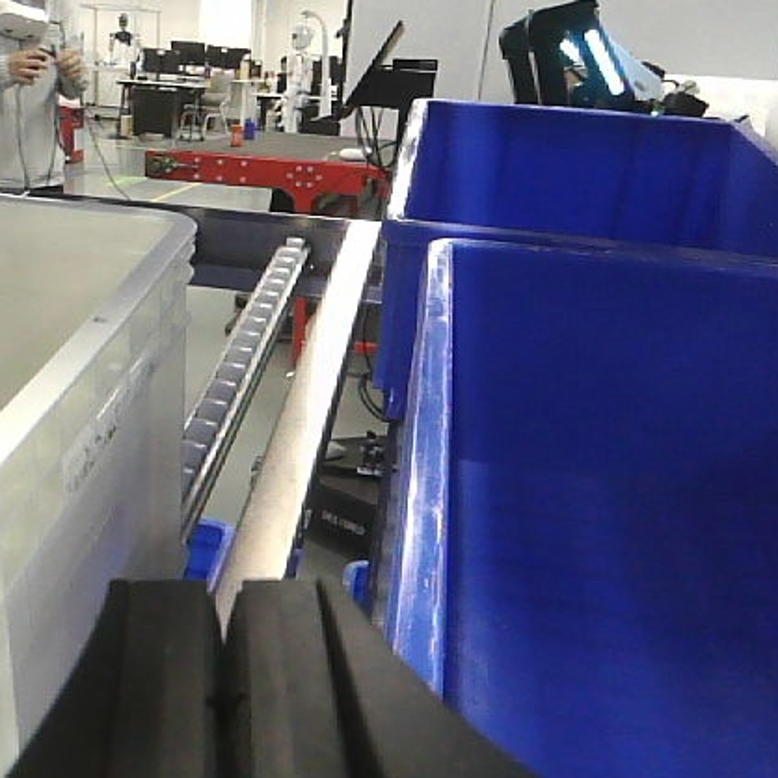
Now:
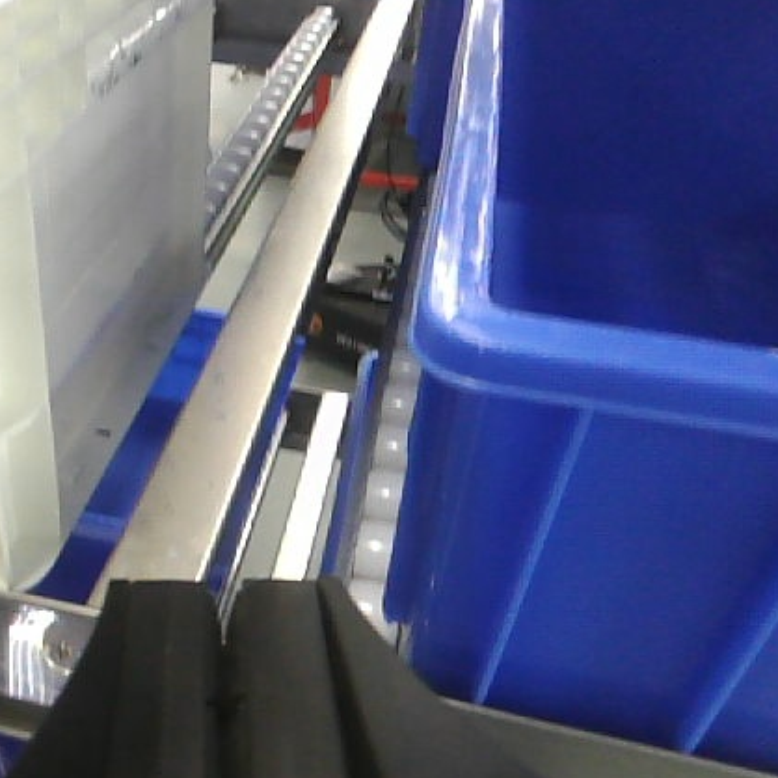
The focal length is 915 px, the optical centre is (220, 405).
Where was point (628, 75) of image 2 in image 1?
[577, 349]
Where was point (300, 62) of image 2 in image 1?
[274, 297]
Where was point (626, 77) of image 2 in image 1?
[575, 351]
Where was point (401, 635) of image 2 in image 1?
out of view
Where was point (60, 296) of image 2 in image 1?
[36, 672]
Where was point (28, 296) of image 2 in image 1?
[4, 706]
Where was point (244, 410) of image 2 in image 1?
hidden
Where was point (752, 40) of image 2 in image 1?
[691, 321]
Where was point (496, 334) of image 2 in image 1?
out of view
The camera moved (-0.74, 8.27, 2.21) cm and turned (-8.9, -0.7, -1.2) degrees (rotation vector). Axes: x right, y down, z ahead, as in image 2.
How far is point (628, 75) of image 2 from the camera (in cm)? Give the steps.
Match in image 1: (577, 349)
Lens distortion: small
Without the rotation = (577, 349) rotated by (8.9, 0.7, 1.2) degrees = (600, 211)
Shift in y = 211 - 75 = 136 px
Pixels from centre = 211 - 405 = -194 px
Depth = (focal length · move down - pixels from centre · move ahead) / shift = (915 · 8.27 - (-194) · 2.21) / 136 = (7567.05 - (-428.74)) / 136 = 7995.79 / 136 = 58.8 cm
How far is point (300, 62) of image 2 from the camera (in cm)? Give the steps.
Match in image 1: (274, 297)
Lens distortion: small
Without the rotation = (274, 297) rotated by (8.9, 0.7, 1.2) degrees = (291, 150)
Shift in y = 150 - 62 = 88 px
Pixels from centre = 150 - 405 = -255 px
Depth = (focal length · move down - pixels from centre · move ahead) / shift = (915 · 8.27 - (-255) · 2.21) / 88 = (7567.05 - (-563.55)) / 88 = 8130.6 / 88 = 92.4 cm
